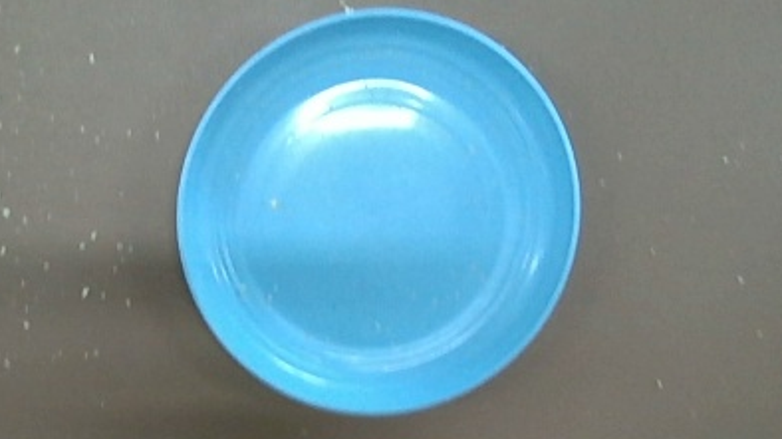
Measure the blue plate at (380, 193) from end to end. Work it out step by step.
Physical size ≈ 19.7 cm
Opposite edges: (197, 302), (559, 121)
Size in pixels = √((559 - 197)² + (302 - 121)²) = 405 px
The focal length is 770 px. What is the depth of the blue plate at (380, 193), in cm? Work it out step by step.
Depth = focal length · physical size / size in pixels = 770 · 19.7 / 405 = 37.5 cm
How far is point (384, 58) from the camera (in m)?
0.371
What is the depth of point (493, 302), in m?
0.403
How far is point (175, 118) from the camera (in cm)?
38.7
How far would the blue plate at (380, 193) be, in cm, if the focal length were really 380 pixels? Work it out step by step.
Depth = focal length · physical size / size in pixels = 380 · 19.7 / 405 = 18.5 cm
